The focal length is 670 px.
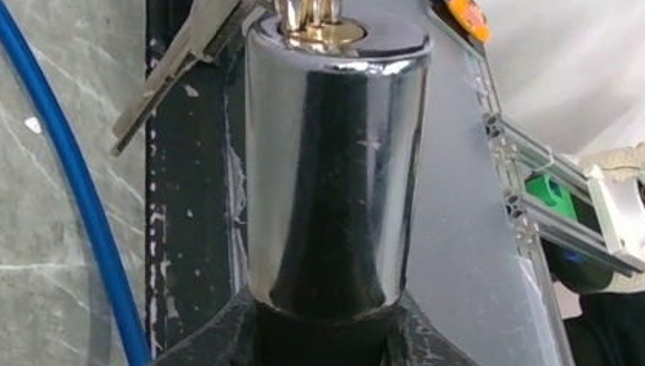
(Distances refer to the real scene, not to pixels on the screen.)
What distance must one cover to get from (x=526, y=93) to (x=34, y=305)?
1.616 meters

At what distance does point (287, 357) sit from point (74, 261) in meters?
0.292

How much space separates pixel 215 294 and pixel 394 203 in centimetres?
34.7

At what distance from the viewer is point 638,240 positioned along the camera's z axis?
39.62 inches

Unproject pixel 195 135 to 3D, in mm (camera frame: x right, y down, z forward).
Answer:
(-90, -34, 482)

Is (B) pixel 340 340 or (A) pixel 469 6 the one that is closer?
(B) pixel 340 340

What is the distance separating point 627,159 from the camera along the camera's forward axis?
5.085 ft

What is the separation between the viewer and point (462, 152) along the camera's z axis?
2.607 ft

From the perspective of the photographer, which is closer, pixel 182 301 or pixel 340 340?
pixel 340 340

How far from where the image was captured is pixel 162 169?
17.63 inches

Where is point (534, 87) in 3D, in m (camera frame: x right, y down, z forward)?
(0.564, -0.253, 1.744)

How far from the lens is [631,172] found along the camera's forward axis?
3.403 ft

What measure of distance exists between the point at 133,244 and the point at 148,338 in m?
0.058

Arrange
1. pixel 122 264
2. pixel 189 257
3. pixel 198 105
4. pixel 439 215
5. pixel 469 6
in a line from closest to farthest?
pixel 122 264 → pixel 189 257 → pixel 198 105 → pixel 439 215 → pixel 469 6

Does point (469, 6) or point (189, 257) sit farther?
point (469, 6)

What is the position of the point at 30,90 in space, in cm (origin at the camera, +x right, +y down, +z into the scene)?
(-17.0, -5.4, 39.9)

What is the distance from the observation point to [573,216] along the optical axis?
0.980 metres

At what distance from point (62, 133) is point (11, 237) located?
0.071 meters

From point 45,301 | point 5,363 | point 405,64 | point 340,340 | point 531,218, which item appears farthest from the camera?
point 531,218

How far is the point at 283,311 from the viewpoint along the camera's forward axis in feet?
0.365

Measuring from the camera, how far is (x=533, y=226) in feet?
2.751

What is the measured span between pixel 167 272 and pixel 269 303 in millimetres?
317

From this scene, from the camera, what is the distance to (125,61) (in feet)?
1.530
